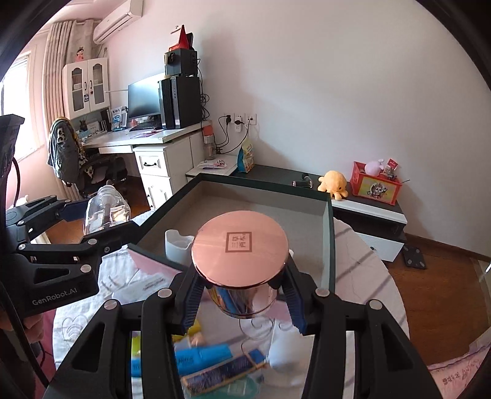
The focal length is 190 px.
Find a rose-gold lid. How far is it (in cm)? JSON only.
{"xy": [239, 248], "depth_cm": 8.8}
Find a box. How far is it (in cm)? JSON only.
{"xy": [380, 189], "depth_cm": 94.4}
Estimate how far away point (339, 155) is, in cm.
114.4
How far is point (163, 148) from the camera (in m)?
0.993
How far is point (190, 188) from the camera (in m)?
0.380
